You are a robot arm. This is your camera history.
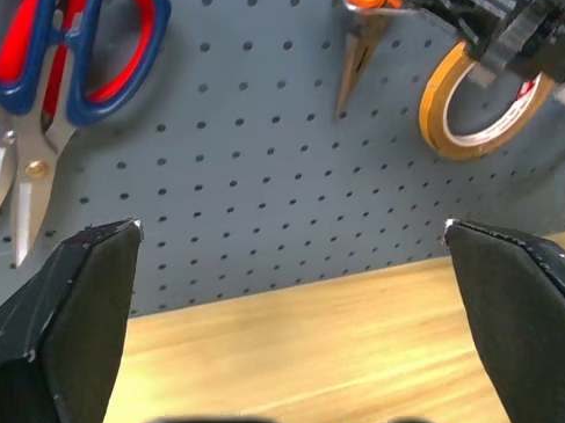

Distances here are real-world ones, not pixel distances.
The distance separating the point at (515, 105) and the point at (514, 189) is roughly 10.9 cm.
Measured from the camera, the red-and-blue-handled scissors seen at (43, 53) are 19.0 cm away.
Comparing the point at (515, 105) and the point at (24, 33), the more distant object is the point at (515, 105).
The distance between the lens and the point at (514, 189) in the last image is 43.0 cm.
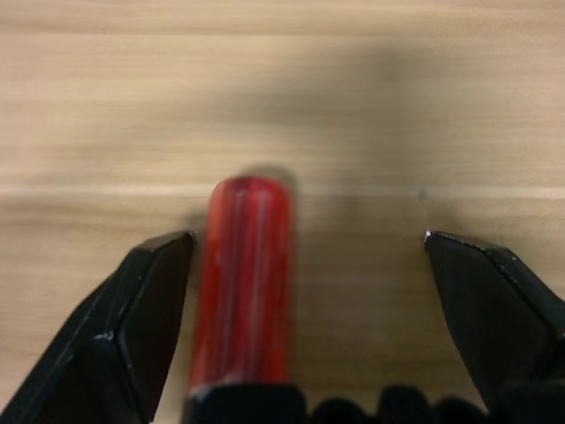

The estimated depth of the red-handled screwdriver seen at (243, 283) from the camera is 8.8 cm.
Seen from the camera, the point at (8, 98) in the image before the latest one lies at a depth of 19.6 cm.
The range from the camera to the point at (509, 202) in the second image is 10.9 cm.
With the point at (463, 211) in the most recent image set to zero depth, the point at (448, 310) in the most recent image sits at -2.1 cm.
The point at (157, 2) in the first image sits 20.0 cm from the camera.
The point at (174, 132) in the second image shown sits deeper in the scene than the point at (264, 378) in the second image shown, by 3.6 cm.
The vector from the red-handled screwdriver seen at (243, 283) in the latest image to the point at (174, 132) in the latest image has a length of 6.2 cm.
